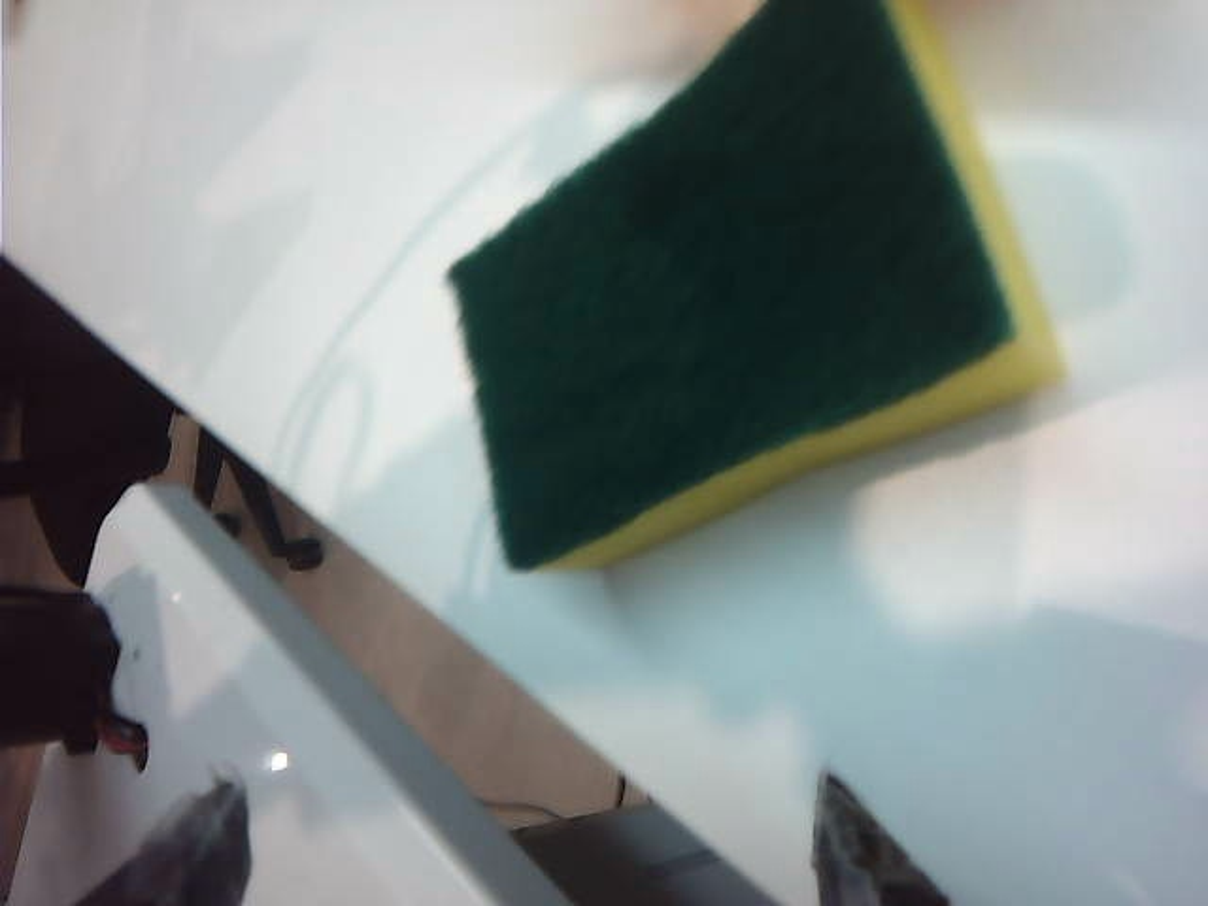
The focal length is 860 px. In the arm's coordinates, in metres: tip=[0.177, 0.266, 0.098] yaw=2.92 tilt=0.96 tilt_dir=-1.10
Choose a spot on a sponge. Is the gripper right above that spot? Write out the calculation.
Sponge: at (778, 284)
Going straight down, the gripper lands at: (853, 712)
Error right in the image ~ 0.004 m
Error up in the image ~ 0.068 m
Image right, in the arm's axes = (cos(yaw), sin(yaw)) = (cos(2.92), sin(2.92)) = (-0.976, 0.220)
Image up, in the arm's axes = (-sin(yaw), cos(yaw)) = (-0.220, -0.976)
Move = error right * image right + error up * image up = 0.004 * (-0.976, 0.220) + 0.068 * (-0.220, -0.976) = (-0.019, -0.065) m
Goal = tip + move = (0.177, 0.266) + (-0.019, -0.065) = (0.158, 0.201) m
Distance to move = sqrt((-0.019)**2 + (-0.065)**2) = 0.068 m
Lined up (within 0.02 m)? 0.068 >= 0.02, so no
